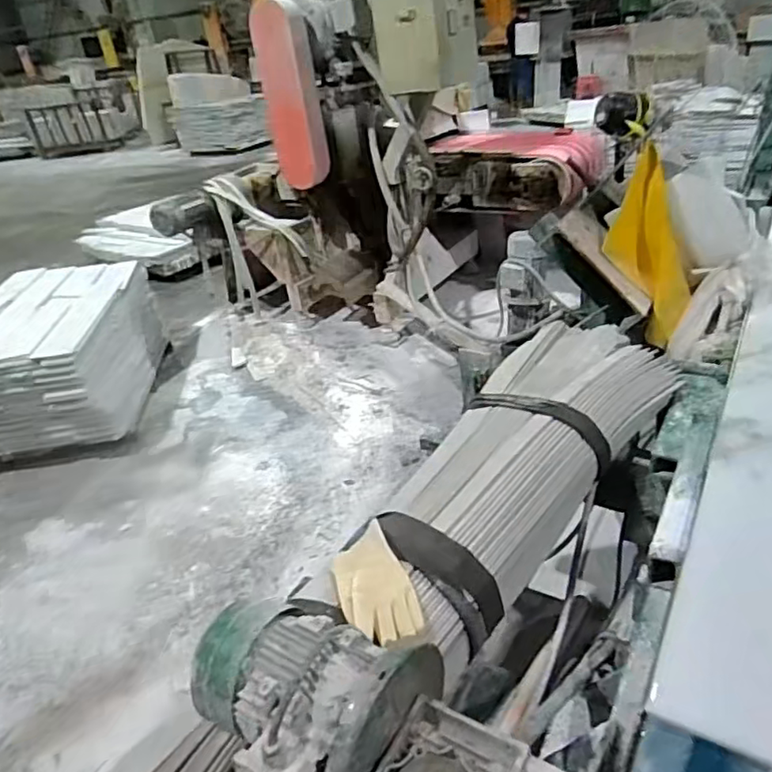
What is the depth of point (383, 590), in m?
0.903
